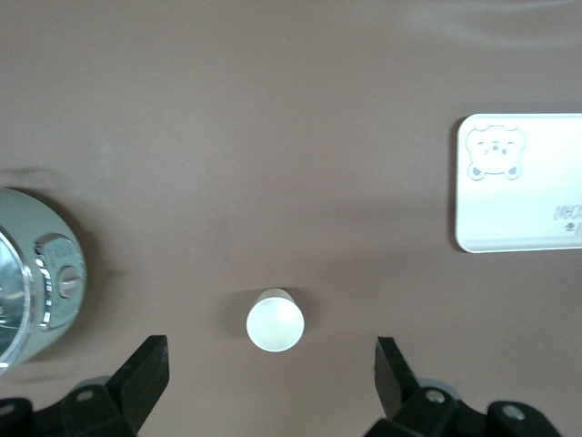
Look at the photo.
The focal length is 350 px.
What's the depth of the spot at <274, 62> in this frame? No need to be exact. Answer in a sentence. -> From where the picture was taken, the spot at <274, 62> is about 0.53 m away.
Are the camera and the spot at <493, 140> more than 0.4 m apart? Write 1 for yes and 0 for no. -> 1
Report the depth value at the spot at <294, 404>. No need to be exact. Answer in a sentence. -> Seen from the camera, the spot at <294, 404> lies at a depth of 0.58 m.
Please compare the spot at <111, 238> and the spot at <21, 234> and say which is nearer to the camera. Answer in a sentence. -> Depth-wise, of the spot at <111, 238> and the spot at <21, 234>, the nearer is the spot at <21, 234>.
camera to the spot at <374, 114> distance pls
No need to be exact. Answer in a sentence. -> The spot at <374, 114> has a depth from the camera of 0.55 m.
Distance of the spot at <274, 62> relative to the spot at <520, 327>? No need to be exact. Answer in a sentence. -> The spot at <520, 327> and the spot at <274, 62> are 0.60 m apart.
